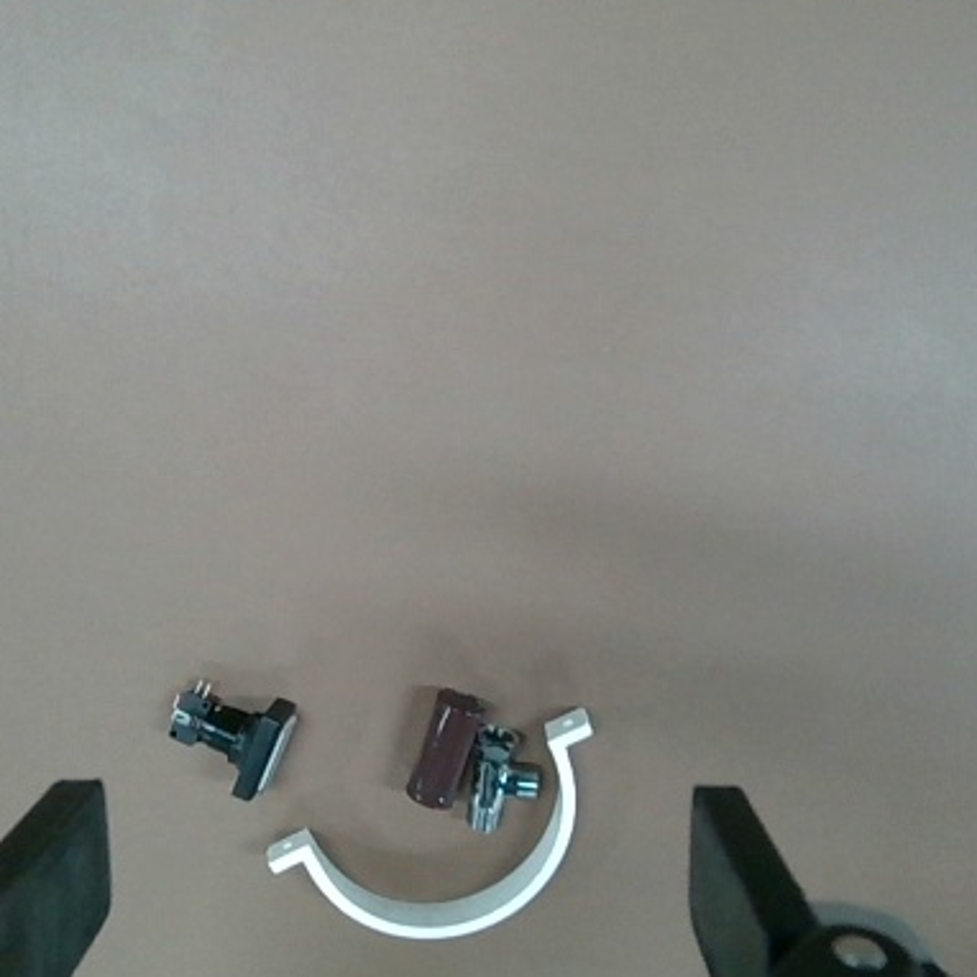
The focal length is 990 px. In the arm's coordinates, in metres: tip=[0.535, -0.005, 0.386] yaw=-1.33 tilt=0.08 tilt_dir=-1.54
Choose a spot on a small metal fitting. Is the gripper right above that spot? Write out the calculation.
Small metal fitting: pixel (251, 737)
Spot straight below the gripper: (390, 505)
Offset right in the image ≈ -0.080 m
Offset up in the image ≈ -0.123 m
Image right, in the arm's axes = (cos(yaw), sin(yaw)) = (cos(-1.33), sin(-1.33)) = (0.238, -0.971)
Image up, in the arm's axes = (-sin(yaw), cos(yaw)) = (0.971, 0.238)
Move = offset right × image right + offset up × image up = -0.080 × (0.238, -0.971) + (-0.123) × (0.971, 0.238) = (-0.138, 0.048) m
Target = tip + move = (0.535, -0.005) + (-0.138, 0.048) = (0.397, 0.043) m
Length of the move = √((-0.138)² + 0.048²) = 0.146 m
Lined up (within 0.02 m)? 0.146 ≥ 0.02, so no
